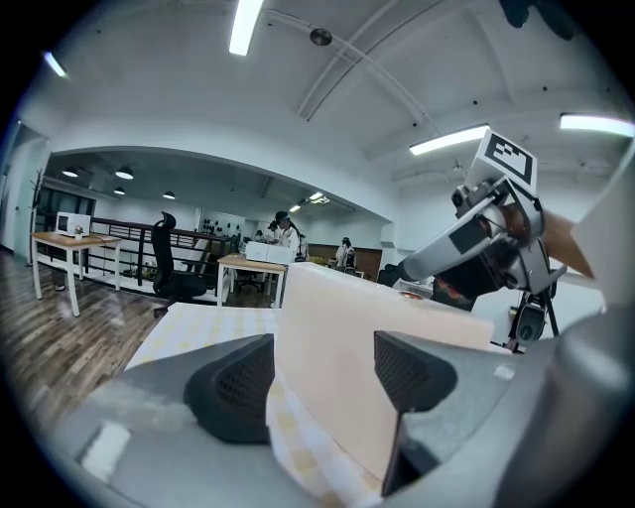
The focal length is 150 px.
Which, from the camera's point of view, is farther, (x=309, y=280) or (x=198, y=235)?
(x=198, y=235)

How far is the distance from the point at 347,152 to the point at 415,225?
7.030 ft

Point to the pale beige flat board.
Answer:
[341,347]

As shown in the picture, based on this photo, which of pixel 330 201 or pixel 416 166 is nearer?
pixel 416 166

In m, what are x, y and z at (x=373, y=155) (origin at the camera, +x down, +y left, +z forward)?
(-2.138, -1.093, 2.639)

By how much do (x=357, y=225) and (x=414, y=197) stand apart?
193.9 centimetres

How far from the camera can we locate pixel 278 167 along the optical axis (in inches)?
80.57

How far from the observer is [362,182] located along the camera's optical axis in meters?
2.809

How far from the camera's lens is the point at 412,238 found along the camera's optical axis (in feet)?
10.071

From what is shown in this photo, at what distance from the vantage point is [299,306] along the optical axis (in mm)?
249

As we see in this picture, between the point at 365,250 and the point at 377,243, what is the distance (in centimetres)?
46.5

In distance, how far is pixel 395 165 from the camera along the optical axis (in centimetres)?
284.7

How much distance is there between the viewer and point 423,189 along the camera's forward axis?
2.869m

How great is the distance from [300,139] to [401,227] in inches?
113.50

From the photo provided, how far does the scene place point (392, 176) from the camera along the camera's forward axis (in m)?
3.163

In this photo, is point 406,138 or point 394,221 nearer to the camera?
point 406,138

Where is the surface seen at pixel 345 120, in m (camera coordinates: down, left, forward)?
(-2.419, -0.441, 2.051)

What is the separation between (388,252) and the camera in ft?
11.859
